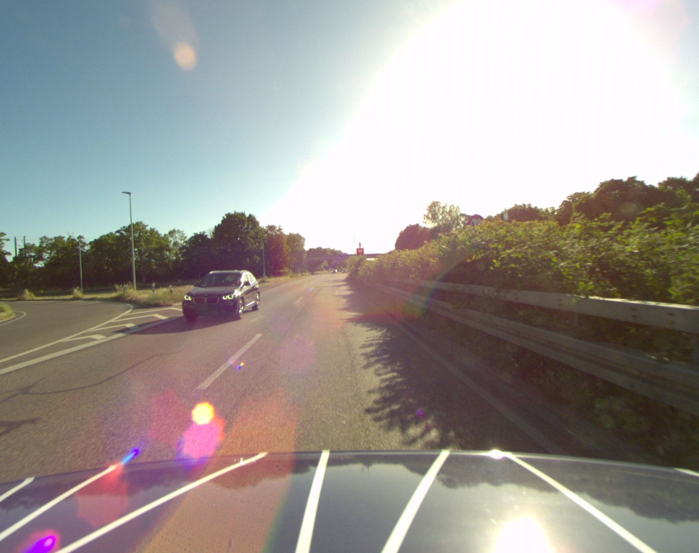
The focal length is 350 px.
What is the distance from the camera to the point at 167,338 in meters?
8.90

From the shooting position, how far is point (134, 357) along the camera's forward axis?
22.9ft

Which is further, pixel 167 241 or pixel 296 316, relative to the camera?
pixel 167 241

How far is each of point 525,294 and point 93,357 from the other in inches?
319

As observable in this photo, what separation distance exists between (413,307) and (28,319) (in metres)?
19.7

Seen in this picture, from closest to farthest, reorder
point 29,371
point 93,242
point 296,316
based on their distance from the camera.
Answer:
point 29,371 < point 296,316 < point 93,242

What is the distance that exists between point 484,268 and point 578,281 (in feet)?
6.47

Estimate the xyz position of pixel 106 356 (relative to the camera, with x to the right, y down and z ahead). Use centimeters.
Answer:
(-514, 167, 714)

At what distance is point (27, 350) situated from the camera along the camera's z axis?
7971 millimetres

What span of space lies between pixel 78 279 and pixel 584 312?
84.0 m

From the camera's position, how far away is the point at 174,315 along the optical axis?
1368cm

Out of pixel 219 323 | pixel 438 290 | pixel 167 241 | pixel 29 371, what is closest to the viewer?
pixel 29 371

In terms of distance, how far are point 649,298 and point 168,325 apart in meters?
11.7

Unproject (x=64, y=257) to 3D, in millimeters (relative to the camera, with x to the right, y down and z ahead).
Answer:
(-48772, -3287, 57181)

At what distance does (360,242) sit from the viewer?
60.0 metres

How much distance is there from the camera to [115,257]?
219 ft

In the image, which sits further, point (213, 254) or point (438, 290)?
point (213, 254)

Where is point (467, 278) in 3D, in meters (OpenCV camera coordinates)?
(2.30, 0.03, 7.16)

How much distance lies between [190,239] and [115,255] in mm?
15535

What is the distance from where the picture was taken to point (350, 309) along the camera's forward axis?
1451cm

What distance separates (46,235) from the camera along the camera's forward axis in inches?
2427

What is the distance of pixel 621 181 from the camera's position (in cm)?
5938
